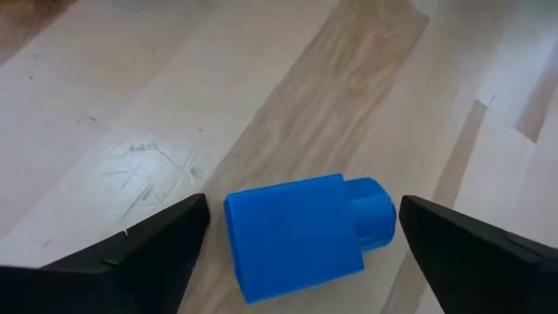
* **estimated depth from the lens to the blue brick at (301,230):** 90 millimeters
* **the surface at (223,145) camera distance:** 115 millimeters
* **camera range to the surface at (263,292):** 85 millimeters
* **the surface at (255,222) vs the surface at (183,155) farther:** the surface at (183,155)
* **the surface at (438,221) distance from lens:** 84 millimeters
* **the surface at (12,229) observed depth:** 94 millimeters
